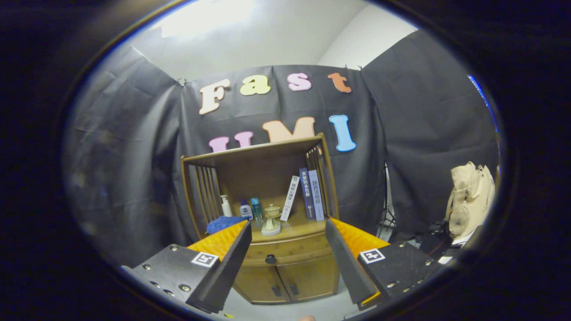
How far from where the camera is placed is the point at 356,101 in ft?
3.438

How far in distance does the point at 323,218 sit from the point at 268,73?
1.311m

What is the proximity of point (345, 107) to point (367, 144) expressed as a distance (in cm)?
37.9

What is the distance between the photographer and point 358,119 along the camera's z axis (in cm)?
101.0

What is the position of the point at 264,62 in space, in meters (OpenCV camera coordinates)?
(-0.226, -1.179, 1.188)

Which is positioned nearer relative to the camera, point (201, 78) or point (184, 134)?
point (184, 134)

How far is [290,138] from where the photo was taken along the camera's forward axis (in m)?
0.951

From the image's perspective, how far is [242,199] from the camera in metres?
0.796

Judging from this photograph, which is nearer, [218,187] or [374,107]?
[218,187]

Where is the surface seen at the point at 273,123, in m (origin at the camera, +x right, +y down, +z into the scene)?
(-0.084, -0.290, 0.966)

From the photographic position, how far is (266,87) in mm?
1039

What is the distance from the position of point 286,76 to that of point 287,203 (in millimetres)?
1138

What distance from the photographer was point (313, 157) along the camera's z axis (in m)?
0.652

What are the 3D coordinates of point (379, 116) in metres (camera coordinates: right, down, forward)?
(0.815, -0.451, 1.040)

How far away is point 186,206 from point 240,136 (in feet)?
2.127

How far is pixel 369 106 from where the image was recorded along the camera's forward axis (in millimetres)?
1022

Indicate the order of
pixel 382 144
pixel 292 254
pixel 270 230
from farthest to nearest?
pixel 382 144 → pixel 270 230 → pixel 292 254

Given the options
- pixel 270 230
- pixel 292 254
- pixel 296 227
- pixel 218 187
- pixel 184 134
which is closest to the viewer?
pixel 292 254

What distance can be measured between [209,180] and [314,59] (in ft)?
5.780

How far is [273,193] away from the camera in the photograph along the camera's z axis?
2.659ft

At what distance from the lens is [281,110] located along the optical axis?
3.272 feet

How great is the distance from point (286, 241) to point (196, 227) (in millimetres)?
344

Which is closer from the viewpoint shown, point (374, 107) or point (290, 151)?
point (290, 151)
